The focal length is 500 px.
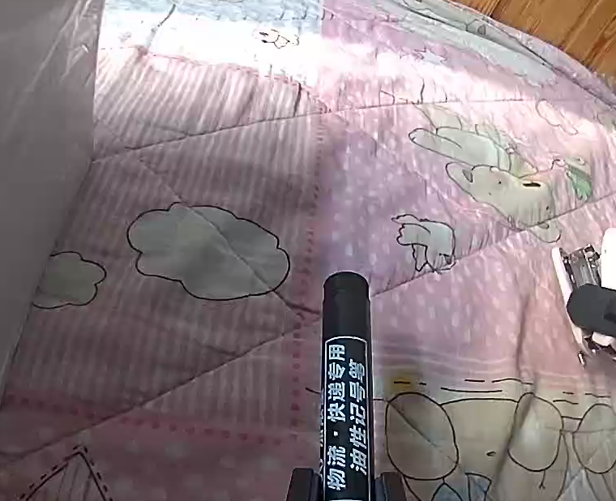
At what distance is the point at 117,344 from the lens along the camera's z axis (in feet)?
0.528

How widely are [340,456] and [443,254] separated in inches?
5.71

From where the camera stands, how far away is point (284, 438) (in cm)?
15.6

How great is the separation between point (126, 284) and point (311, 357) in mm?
74

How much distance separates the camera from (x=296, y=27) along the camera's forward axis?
1.168 feet

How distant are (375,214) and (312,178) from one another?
35mm

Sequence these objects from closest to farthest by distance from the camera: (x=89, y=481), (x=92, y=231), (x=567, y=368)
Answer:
(x=89, y=481), (x=92, y=231), (x=567, y=368)

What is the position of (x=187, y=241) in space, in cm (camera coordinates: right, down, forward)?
(-4.8, -0.4, 19.7)

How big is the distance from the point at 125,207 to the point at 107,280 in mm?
38

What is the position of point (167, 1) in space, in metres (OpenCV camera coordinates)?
(-0.108, -0.195, 0.339)

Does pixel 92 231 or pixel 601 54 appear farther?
pixel 601 54

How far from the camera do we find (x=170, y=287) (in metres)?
0.182

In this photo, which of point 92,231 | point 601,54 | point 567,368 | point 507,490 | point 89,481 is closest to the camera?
point 89,481

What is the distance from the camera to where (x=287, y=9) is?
0.376 metres

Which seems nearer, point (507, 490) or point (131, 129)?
point (507, 490)

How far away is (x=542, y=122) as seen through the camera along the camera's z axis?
390 mm

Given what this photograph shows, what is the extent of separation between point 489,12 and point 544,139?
21.0cm

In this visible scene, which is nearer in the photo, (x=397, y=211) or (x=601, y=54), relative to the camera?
(x=397, y=211)

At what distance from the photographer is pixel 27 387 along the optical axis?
14.2cm

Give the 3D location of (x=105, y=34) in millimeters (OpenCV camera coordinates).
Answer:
(-132, -148, 289)

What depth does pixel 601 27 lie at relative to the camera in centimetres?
47.1

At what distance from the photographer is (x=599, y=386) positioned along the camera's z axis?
8.40 inches

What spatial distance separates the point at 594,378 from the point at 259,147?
205 millimetres
